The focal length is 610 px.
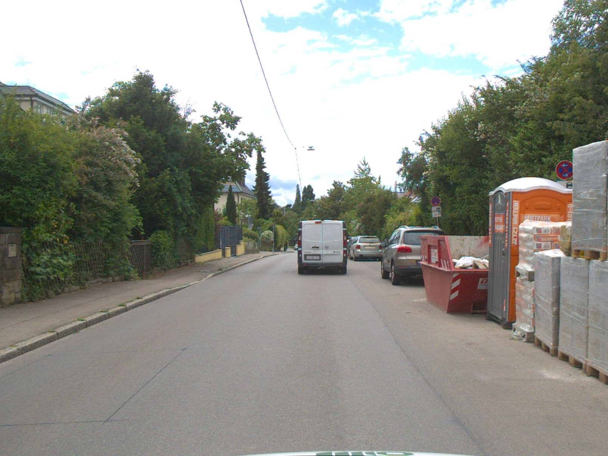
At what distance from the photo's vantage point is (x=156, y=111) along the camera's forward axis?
24839mm

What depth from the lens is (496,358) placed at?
24.4ft

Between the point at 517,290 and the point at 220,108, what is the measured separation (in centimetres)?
1834

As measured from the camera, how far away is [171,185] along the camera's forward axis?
2357 cm

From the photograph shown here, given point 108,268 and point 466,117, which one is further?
point 466,117

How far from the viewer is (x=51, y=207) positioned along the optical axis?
13.0m

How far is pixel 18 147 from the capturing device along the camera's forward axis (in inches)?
472

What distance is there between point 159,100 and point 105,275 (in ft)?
28.5

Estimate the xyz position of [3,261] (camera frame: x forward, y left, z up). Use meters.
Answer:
(11.48, 5.47, -0.58)

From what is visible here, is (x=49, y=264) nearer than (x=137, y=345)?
No

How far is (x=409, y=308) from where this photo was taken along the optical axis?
1216 centimetres

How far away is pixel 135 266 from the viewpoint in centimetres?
2036

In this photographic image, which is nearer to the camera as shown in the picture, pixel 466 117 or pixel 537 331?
pixel 537 331

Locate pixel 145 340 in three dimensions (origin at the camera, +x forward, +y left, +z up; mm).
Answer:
(8861, 2255, -1527)

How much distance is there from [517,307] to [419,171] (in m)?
21.8

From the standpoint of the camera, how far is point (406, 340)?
8661 mm

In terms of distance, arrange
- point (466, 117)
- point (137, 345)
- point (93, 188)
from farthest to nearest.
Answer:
point (466, 117) → point (93, 188) → point (137, 345)

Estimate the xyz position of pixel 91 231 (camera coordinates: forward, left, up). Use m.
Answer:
(15.60, 5.31, -0.07)

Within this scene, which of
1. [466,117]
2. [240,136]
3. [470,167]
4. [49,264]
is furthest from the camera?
[240,136]

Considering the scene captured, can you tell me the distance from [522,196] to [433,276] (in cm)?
365

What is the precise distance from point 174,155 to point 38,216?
12.5m

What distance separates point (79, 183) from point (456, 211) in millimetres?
14314

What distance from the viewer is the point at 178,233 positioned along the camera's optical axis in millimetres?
25152
